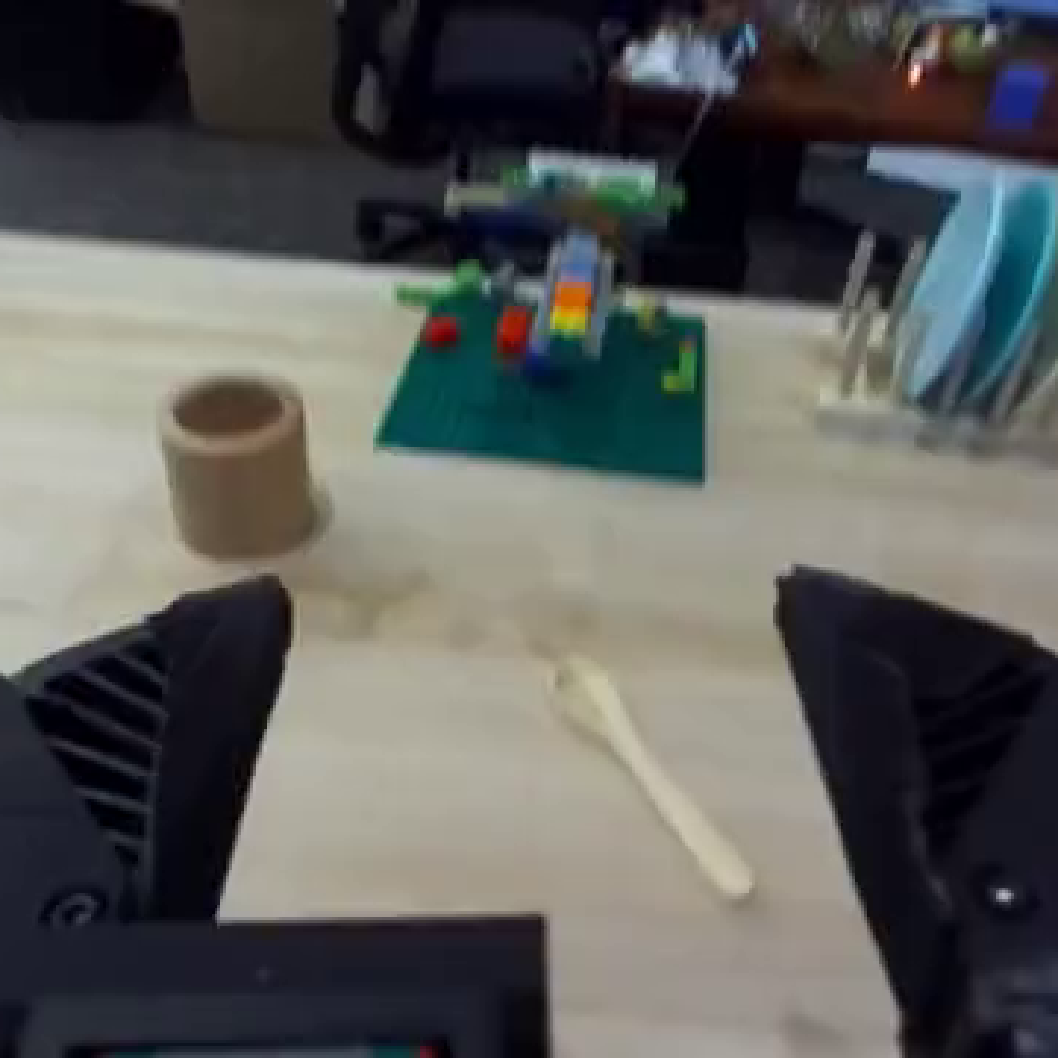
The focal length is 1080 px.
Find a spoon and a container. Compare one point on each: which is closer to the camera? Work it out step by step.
Spoon: pixel (648, 771), depth ≈ 37.6 cm
Container: pixel (233, 465), depth ≈ 42.3 cm
Compare the depths: 37.6 < 42.3
Closer: spoon
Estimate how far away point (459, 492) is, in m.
0.500
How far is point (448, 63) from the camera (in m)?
1.983
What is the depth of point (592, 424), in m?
0.545
